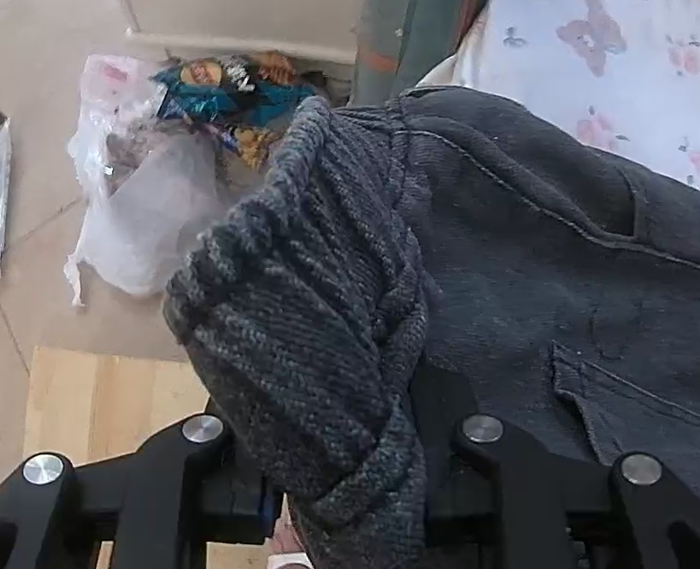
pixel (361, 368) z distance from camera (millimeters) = 87
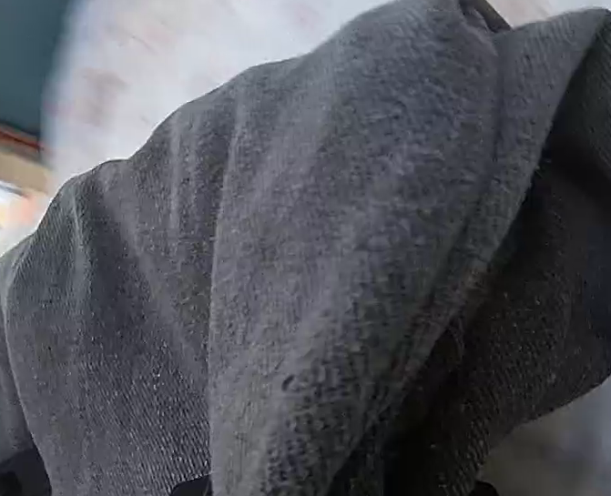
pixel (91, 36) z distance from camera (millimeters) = 569
